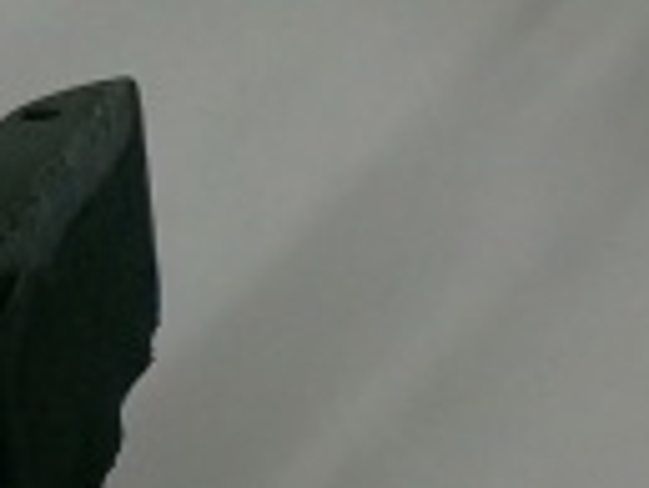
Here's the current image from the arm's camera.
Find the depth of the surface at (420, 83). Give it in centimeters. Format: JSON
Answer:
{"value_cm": 19.3}
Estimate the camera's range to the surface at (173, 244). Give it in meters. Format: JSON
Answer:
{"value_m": 0.188}
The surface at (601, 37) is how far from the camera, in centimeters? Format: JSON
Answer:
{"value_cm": 19.4}
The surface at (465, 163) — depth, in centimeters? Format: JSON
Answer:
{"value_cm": 19.1}
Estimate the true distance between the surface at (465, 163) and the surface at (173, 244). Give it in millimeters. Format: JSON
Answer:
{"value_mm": 52}
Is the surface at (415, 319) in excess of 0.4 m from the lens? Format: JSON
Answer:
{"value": false}
